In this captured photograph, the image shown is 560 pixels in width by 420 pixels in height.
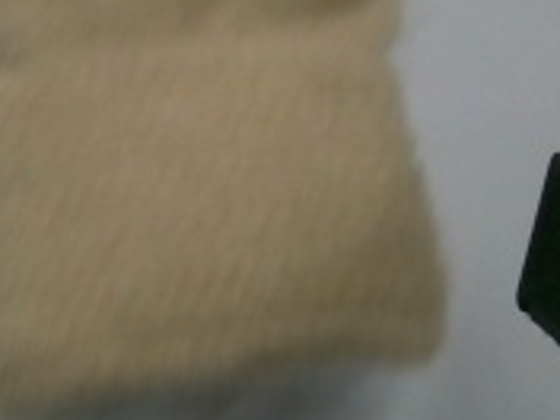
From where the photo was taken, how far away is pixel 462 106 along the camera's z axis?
17.2cm

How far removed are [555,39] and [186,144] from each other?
4.62 inches

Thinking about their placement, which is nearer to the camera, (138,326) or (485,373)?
(138,326)

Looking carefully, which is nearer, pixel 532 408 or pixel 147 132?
pixel 147 132

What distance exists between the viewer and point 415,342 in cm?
11.4

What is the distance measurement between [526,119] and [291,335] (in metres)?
0.098

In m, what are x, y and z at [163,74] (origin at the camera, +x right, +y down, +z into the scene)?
(-0.019, -0.022, 0.112)

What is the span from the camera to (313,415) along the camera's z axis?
0.448 ft

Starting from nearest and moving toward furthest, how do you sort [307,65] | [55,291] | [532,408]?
1. [55,291]
2. [307,65]
3. [532,408]

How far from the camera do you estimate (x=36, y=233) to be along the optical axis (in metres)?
0.100

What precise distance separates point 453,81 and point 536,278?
93mm

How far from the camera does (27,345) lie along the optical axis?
0.313 feet

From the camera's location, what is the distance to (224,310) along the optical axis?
101 millimetres

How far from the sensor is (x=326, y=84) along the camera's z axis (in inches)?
4.71

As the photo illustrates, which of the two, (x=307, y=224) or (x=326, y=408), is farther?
(x=326, y=408)

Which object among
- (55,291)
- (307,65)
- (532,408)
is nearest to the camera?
(55,291)

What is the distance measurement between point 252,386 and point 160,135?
0.180 ft

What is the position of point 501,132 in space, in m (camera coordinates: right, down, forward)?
(0.050, -0.018, 0.173)

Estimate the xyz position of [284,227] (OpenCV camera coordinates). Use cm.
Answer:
(0.0, 0.3, 10.6)

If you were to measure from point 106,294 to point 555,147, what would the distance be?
4.69 inches

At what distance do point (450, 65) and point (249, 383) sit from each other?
0.299ft

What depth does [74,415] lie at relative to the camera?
0.123 m

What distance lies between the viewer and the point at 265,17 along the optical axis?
0.401ft
